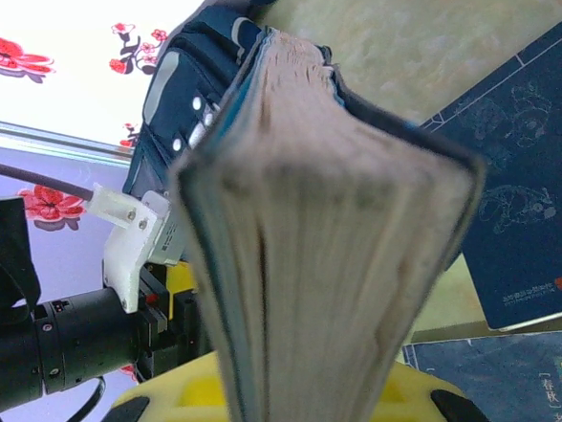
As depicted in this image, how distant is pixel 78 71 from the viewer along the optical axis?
0.53 meters

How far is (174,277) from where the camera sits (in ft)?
0.97

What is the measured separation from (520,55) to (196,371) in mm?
224

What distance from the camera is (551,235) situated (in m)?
0.17

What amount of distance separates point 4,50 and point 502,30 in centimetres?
57.6

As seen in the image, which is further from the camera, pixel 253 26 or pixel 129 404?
pixel 253 26

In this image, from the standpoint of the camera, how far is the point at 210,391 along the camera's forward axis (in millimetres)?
72

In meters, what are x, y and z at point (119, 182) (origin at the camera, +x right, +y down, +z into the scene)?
(-0.333, -0.059, 0.766)

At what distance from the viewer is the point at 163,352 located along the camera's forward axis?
0.789ft

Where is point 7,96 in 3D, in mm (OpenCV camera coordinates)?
(-429, -179, 574)

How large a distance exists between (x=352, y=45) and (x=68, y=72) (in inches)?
17.20

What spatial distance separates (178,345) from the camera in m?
0.25

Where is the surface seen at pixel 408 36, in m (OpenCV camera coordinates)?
(0.093, -0.126, 0.266)

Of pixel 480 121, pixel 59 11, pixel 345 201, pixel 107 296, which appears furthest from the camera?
pixel 59 11

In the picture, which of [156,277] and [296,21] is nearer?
[156,277]

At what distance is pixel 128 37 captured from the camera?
1.571ft

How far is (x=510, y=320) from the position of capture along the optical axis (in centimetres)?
17.9

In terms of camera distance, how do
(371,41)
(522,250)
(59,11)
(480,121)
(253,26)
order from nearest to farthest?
(522,250), (480,121), (371,41), (253,26), (59,11)

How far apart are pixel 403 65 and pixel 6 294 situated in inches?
11.44

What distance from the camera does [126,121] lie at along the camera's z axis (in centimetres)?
67.0

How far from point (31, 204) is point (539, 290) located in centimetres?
75.0

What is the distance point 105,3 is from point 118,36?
5.3 centimetres

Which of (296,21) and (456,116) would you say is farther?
(296,21)
